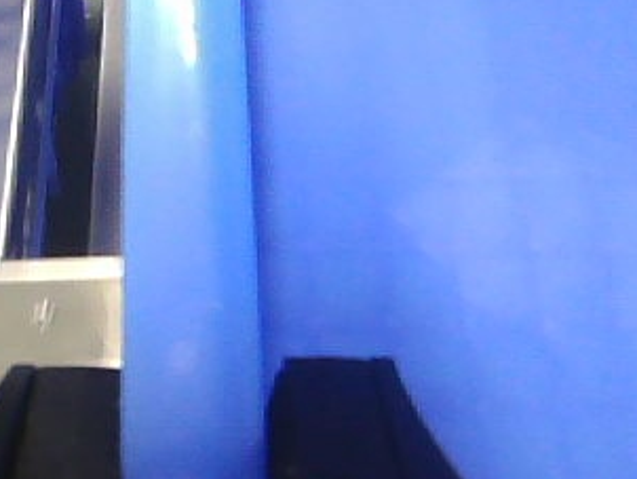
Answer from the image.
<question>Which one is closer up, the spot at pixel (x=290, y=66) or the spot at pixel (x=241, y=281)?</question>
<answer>The nearer one is the spot at pixel (x=241, y=281).</answer>
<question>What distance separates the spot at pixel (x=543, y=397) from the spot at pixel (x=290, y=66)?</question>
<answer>Close to 0.118 meters.</answer>
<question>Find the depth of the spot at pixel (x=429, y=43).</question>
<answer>The camera is 0.318 meters from the spot at pixel (x=429, y=43).</answer>
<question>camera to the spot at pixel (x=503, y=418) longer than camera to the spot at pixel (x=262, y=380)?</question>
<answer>Yes.</answer>
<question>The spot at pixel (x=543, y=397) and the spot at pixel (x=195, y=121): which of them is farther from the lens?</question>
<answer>The spot at pixel (x=543, y=397), it's more distant.</answer>
